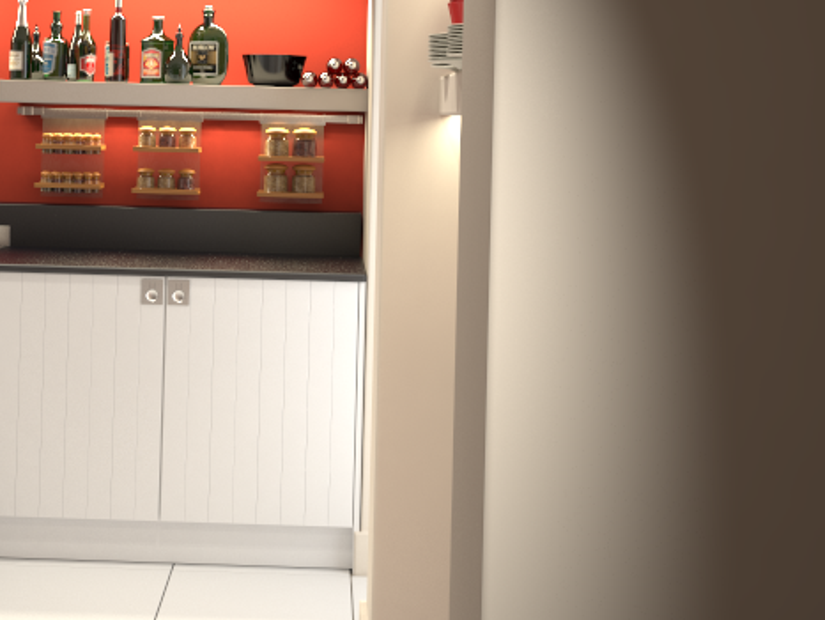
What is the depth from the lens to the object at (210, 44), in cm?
601.5
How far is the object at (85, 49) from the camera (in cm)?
600.4
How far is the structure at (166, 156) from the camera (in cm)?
608.6
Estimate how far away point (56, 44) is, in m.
5.852
